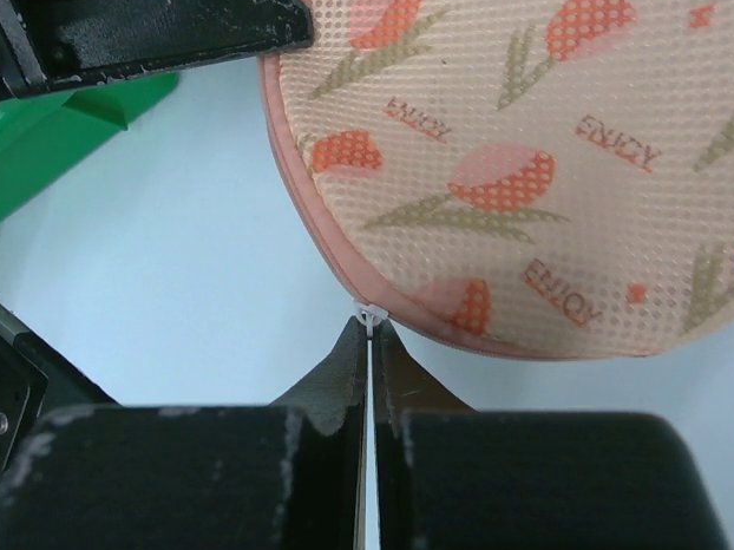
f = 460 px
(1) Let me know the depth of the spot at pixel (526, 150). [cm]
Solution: 12.4 centimetres
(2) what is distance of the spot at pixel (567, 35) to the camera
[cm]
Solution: 12.4 centimetres
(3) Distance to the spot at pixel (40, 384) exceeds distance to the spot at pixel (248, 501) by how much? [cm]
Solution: 24.0 centimetres
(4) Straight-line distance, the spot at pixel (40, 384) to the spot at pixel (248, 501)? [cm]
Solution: 30.6 centimetres
